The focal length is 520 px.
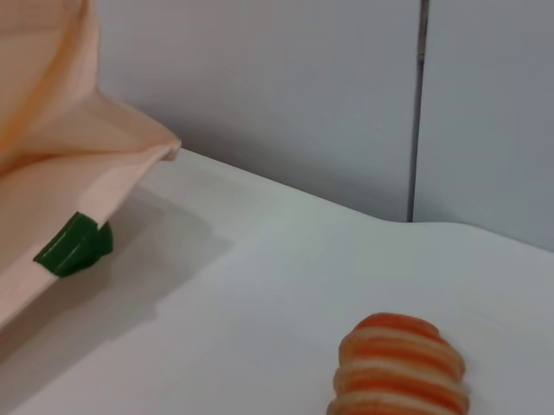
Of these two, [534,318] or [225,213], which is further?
[225,213]

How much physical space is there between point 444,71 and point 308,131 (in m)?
0.128

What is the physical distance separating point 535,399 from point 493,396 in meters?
0.020

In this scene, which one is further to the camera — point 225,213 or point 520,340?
point 225,213

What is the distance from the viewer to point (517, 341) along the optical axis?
0.957 feet

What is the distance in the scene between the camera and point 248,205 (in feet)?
1.374

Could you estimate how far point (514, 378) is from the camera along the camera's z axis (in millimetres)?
275

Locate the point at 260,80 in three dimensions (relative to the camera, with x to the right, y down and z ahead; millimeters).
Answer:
(-19, -105, 429)

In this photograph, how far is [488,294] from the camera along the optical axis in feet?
1.050

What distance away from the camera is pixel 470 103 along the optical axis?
0.330 metres

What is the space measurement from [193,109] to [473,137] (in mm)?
268

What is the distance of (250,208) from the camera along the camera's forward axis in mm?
414

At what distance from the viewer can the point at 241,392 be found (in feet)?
0.937

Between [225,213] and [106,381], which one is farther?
[225,213]

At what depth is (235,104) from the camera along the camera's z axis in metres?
0.462

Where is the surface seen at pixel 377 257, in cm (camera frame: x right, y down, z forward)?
(6.4, 3.3, 35.6)

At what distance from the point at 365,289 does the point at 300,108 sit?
0.529ft

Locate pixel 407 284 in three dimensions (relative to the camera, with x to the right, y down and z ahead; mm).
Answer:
(79, 48, 333)

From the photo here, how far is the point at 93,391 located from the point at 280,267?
0.136 m

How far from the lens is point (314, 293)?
33.6cm

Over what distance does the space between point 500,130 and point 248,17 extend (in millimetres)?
201
